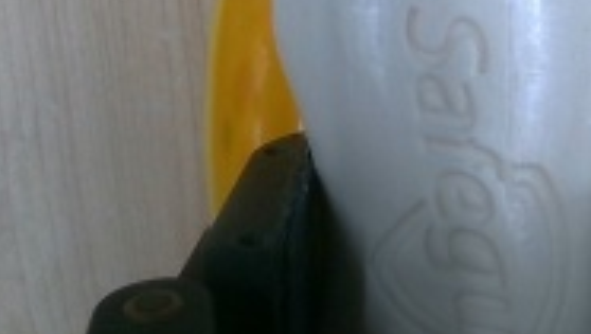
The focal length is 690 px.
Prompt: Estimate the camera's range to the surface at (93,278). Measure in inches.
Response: Looks like 7.0 in.

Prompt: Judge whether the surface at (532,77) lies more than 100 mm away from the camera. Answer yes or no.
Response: No

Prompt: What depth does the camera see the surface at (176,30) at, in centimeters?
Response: 16.9 cm.

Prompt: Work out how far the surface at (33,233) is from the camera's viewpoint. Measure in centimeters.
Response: 17.9 cm, roughly.

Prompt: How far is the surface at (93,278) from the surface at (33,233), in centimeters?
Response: Roughly 1.8 cm in a straight line.

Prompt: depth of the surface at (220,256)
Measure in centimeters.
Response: Depth: 6.9 cm.

